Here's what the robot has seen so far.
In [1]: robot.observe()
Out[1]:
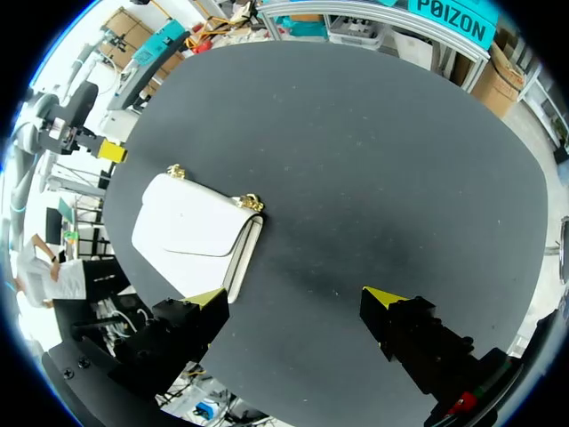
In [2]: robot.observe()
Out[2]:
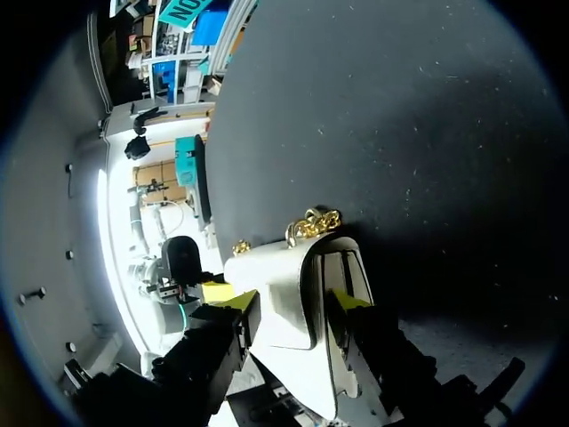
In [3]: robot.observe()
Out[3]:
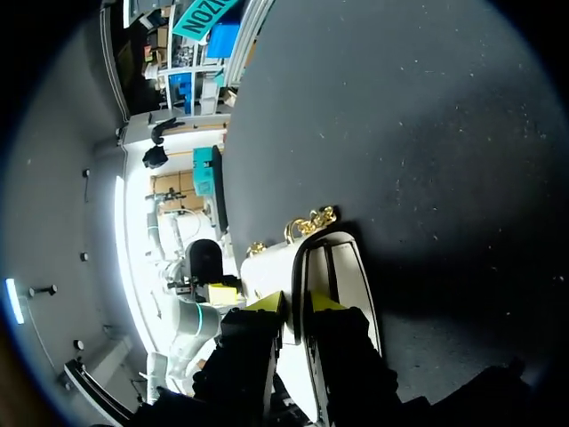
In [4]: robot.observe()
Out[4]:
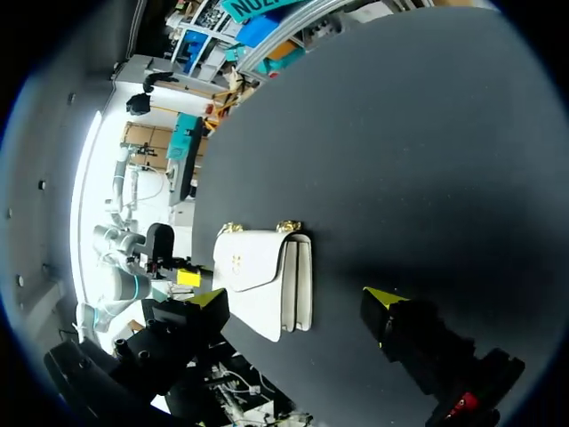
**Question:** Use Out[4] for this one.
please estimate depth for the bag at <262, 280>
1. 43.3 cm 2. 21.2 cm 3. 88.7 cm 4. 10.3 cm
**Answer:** 2

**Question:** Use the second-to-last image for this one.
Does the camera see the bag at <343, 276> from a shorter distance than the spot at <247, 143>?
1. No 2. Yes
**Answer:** 2

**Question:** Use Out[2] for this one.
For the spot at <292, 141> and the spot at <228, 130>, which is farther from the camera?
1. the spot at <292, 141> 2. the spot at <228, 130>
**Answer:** 2

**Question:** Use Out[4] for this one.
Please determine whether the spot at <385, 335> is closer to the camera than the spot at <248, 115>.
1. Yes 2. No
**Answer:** 1

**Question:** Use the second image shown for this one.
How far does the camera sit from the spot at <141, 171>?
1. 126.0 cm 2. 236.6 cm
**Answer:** 2

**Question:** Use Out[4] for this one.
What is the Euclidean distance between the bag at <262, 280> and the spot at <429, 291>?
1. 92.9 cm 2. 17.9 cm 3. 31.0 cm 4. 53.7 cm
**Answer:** 2

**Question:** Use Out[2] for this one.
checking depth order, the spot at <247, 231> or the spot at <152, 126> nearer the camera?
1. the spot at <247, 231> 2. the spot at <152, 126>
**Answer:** 1

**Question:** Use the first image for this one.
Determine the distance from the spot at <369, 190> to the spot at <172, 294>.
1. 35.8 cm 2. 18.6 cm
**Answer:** 1

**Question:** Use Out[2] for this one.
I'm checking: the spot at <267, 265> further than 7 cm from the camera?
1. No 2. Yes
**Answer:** 2

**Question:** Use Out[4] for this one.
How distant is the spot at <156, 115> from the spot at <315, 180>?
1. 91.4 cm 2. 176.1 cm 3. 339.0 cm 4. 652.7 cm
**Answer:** 3

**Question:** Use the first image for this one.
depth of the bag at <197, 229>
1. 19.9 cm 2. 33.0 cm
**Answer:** 1

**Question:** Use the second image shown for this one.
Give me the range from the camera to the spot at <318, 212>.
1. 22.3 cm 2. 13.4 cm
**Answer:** 2

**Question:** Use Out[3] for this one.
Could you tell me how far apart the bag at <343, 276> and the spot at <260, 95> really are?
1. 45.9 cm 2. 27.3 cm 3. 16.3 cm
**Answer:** 2

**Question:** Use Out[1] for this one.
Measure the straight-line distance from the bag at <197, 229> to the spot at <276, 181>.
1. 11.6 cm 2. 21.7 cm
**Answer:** 1

